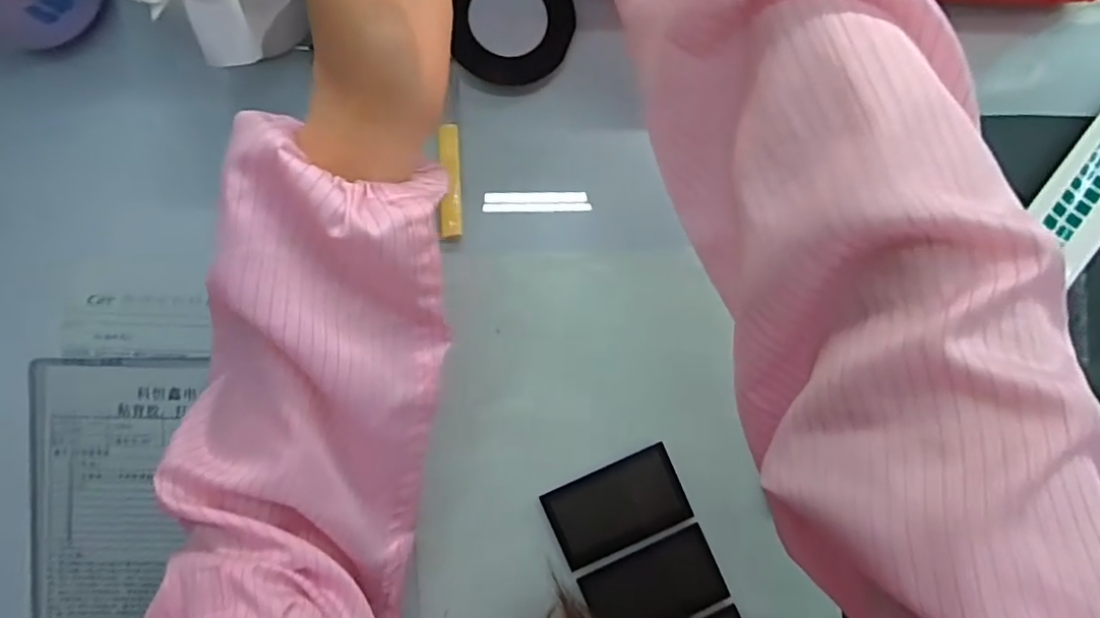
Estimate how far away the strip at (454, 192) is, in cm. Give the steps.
Opposite edges: (449, 123), (451, 240)
Actual size ≈ 7.2 cm
Size in pixels = √((451 − 449)² + (240 − 123)²) = 117 px
Focal length ≈ 570 px
Depth = focal length × actual size ÷ size in pixels = 570 × 7.2 ÷ 117 = 35.1 cm
